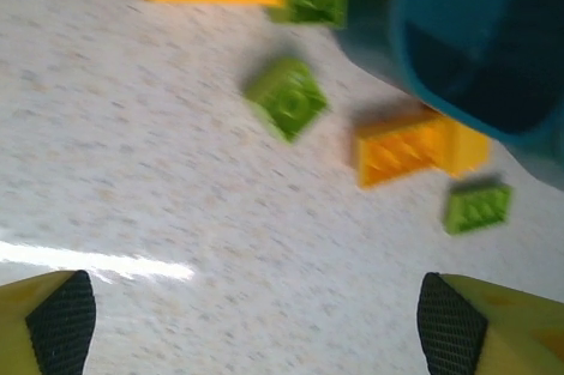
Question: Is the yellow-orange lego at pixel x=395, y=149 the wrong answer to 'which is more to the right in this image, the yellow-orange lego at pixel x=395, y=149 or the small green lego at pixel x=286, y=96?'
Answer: No

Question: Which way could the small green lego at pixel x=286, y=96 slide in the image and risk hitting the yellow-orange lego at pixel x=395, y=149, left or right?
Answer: Right

